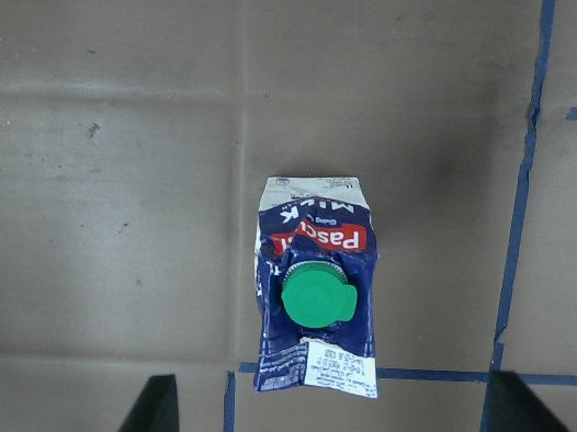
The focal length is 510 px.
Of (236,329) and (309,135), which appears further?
(236,329)

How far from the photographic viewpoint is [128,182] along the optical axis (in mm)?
412

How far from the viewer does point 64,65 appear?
0.389 m

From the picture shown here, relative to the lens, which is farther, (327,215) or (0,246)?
(0,246)

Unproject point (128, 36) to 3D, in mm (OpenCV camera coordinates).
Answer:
(-121, -136, 383)

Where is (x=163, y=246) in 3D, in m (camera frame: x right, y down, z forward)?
(-0.103, 0.025, 0.425)

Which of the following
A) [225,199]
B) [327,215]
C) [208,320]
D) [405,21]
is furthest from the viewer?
[208,320]

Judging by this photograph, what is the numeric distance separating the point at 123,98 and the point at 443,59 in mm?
248

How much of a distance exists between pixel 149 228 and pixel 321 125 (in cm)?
16.4

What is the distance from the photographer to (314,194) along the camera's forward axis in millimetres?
363

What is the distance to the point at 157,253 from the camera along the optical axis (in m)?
0.426

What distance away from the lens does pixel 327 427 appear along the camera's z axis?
46.6 centimetres

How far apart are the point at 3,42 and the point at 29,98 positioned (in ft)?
0.146

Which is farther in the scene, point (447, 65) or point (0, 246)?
point (0, 246)

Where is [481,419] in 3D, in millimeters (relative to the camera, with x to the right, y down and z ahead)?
(173, 183, 462)

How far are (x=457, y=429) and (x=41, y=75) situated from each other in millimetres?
464

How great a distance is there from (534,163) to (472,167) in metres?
0.049

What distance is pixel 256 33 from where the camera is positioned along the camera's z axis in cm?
38.2

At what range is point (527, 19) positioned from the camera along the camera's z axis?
37.6 centimetres

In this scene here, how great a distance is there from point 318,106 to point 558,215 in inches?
8.46

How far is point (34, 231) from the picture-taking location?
0.423 meters

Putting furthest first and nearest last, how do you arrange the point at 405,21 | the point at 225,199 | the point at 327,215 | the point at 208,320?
1. the point at 208,320
2. the point at 225,199
3. the point at 405,21
4. the point at 327,215

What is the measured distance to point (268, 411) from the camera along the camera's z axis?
0.463 m
